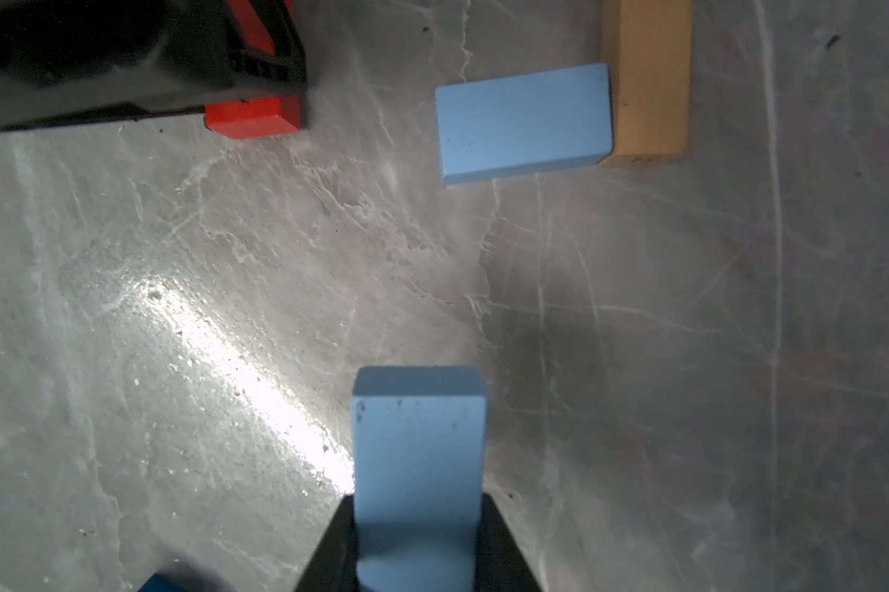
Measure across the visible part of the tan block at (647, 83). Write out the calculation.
True size ≈ 2.7 cm
Edges: (610, 83), (689, 83)
Size in the image = 689 - 610 = 79 px
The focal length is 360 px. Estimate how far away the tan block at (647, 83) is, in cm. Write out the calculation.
Depth = focal length * true size / size in the image = 360 * 2.7 / 79 = 12.3 cm
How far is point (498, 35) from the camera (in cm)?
13.8
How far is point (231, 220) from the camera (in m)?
0.146
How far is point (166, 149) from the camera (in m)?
0.145
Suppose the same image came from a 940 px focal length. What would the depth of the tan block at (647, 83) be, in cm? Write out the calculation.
Depth = focal length * true size / size in the image = 940 * 2.7 / 79 = 32.1 cm
